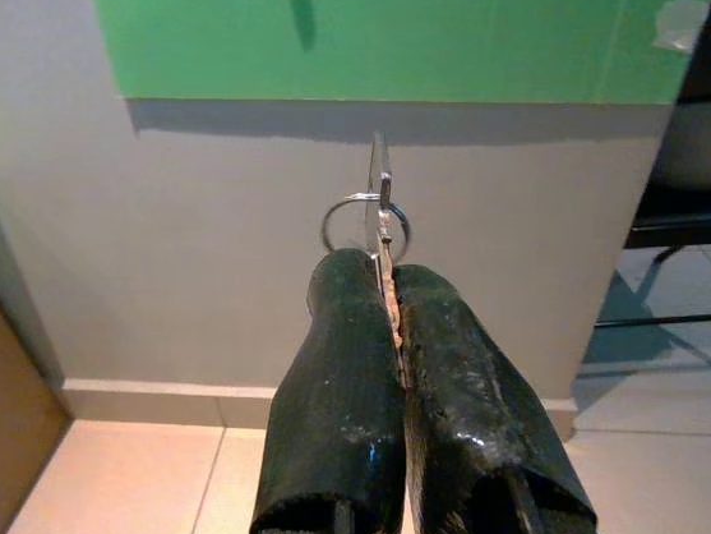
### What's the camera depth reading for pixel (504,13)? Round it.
around 20 inches

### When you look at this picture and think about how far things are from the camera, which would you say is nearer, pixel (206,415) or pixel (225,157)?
pixel (225,157)

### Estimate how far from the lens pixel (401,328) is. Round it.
around 3 inches

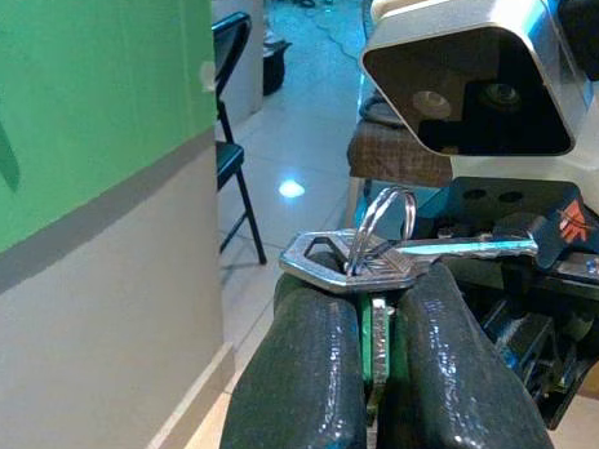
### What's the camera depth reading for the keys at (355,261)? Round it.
around 3 inches

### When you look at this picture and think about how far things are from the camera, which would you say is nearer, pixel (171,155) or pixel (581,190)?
pixel (581,190)

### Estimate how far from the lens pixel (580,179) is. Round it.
around 6 inches

